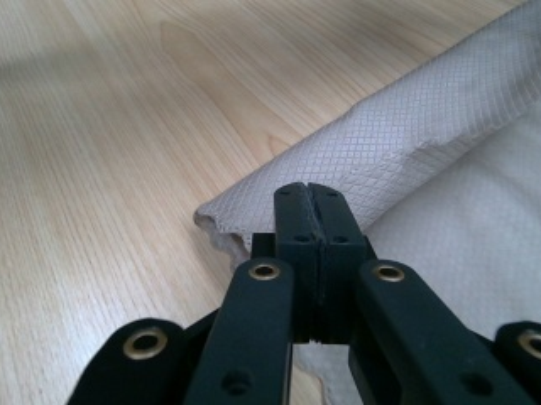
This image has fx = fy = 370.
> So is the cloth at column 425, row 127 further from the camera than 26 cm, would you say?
No.
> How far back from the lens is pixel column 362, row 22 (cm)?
Roughly 23.5 cm.
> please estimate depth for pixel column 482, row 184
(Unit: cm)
Roughly 15.5 cm.
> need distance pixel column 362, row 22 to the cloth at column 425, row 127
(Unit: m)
Roughly 0.114 m.
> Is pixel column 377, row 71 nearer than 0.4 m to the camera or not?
Yes.
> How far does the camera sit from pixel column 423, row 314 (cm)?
Roughly 6.0 cm.
